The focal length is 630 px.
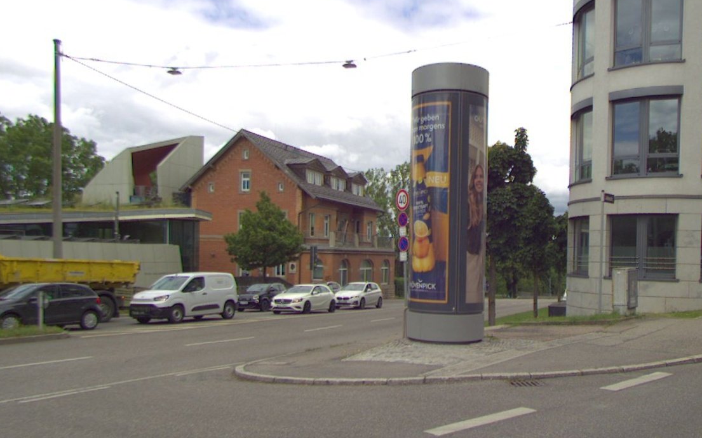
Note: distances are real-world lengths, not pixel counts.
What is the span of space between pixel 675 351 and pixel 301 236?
3543 cm

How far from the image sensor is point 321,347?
52.8 ft

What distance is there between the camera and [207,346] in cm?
1622

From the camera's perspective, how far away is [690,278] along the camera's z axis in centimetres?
1823

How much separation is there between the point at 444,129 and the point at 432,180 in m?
0.88

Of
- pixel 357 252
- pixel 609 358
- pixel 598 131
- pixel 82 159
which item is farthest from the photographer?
pixel 82 159

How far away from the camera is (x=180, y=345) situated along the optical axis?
16256 mm

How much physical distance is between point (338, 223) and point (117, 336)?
3712cm

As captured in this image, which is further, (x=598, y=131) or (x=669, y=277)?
(x=598, y=131)

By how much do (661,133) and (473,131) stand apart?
58.9 ft

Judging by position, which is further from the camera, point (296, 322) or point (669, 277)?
point (296, 322)

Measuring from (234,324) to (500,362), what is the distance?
1482 centimetres

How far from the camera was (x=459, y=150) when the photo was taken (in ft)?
36.1

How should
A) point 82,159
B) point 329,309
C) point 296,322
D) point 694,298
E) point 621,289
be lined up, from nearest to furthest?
point 621,289 → point 694,298 → point 296,322 → point 329,309 → point 82,159

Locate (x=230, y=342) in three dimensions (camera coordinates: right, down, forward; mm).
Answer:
(-3229, 3227, 17275)

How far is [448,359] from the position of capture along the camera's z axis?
970 centimetres

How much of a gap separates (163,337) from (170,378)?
23.9ft

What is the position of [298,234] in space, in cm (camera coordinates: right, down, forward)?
(-345, 104, 4295)

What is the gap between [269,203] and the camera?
44.4 meters

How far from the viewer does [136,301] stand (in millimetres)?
23118

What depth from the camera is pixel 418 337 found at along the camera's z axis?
1122 cm

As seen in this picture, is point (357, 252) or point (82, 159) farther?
point (82, 159)

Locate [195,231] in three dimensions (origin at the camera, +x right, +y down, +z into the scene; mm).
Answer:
(-12905, 1055, 54616)
